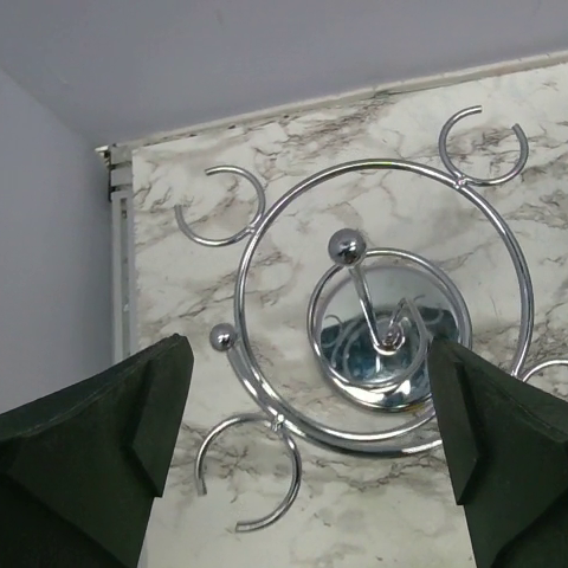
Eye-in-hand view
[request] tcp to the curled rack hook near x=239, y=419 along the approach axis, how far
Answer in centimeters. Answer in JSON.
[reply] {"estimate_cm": 11.3}
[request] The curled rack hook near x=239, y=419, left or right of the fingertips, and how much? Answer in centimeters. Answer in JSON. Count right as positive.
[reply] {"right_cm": -8.1}
